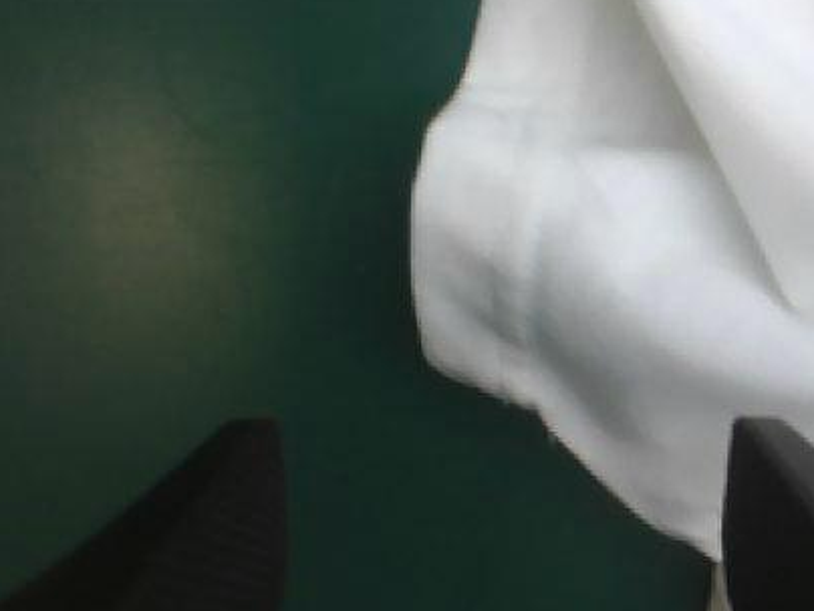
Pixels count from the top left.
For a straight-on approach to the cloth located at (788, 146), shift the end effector 4.8 cm right and 2.4 cm up.
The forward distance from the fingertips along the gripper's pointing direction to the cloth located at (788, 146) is 6.4 cm.
